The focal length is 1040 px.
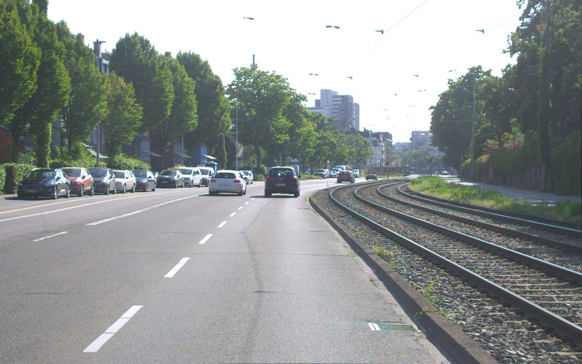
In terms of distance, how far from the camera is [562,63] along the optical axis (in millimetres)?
72047

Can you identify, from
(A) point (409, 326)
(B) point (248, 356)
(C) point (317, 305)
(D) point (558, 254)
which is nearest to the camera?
(B) point (248, 356)

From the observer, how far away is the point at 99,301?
11982mm

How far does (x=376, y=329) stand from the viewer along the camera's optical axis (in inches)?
406

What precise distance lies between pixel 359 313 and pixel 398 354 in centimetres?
250

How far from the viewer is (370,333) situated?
9957 mm

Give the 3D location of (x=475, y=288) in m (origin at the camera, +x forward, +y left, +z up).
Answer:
(14.18, -2.55, -1.50)

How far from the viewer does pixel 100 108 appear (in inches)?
2790

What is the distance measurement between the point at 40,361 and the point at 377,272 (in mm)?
8226

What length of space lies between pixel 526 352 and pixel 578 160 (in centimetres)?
4498

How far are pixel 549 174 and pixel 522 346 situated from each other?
58434 millimetres

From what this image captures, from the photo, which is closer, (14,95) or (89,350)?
(89,350)

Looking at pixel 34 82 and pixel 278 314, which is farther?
pixel 34 82

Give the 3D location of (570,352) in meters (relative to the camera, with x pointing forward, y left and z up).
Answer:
(9.10, -2.46, -1.51)

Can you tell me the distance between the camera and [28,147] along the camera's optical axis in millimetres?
60629

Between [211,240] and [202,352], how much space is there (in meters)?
13.1

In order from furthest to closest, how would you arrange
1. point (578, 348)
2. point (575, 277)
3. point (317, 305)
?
1. point (575, 277)
2. point (317, 305)
3. point (578, 348)

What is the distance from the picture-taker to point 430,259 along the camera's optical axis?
18.5 meters

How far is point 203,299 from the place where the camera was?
12.3 meters

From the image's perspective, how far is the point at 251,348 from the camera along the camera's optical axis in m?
8.86

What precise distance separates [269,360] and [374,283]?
6.09 m

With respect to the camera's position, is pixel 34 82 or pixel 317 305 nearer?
pixel 317 305

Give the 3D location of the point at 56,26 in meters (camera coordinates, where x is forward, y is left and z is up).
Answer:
(60.01, 13.46, 8.71)
